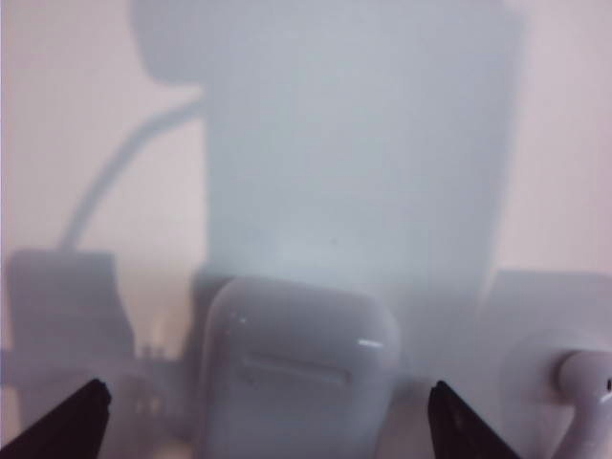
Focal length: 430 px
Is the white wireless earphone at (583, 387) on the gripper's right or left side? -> right
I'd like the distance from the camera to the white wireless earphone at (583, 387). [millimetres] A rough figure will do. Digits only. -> 104
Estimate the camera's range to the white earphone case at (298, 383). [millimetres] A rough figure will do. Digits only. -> 93
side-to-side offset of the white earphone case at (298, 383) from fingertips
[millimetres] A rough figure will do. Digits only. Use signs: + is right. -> +6
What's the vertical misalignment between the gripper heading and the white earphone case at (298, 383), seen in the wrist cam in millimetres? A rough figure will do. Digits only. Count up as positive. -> +5
